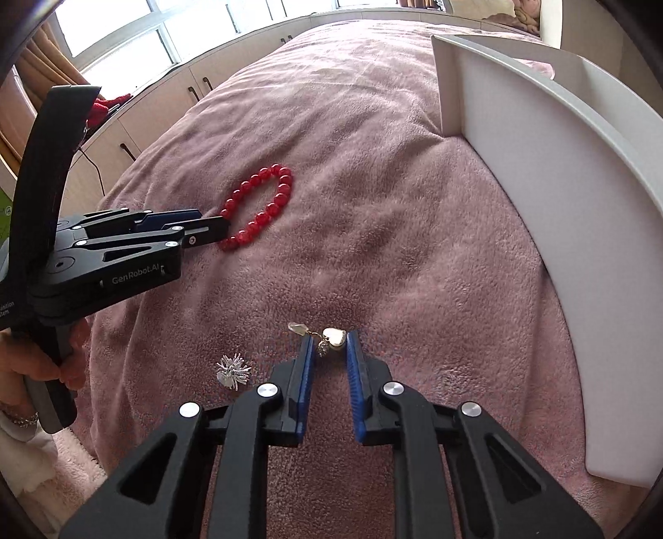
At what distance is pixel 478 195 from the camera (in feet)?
0.472

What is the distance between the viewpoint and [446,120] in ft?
0.590

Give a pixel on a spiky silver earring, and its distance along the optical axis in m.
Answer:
[233,370], 0.126 m

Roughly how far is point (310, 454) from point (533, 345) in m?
0.123

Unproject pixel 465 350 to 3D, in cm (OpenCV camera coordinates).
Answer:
(6.3, 3.6, 10.5)

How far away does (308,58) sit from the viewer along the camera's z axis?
326 millimetres

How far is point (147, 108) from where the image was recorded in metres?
0.549

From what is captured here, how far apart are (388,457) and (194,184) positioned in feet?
0.842

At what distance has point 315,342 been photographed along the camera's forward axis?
12.3 cm

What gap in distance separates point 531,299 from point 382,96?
23.8 cm

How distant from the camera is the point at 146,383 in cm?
12.9

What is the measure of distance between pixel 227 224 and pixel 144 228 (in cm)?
6.7

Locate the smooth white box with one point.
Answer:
[560, 174]

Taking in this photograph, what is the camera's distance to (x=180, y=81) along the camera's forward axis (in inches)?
23.97

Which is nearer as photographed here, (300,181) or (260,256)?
(260,256)

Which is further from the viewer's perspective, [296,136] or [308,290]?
[296,136]

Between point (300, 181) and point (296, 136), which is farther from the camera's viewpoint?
point (296, 136)

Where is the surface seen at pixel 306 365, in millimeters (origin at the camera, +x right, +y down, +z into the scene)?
(-10, 35, 96)

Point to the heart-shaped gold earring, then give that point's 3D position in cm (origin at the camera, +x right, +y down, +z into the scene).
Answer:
(334, 337), at (0.1, 3.0, 12.1)

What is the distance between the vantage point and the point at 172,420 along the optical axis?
0.056m
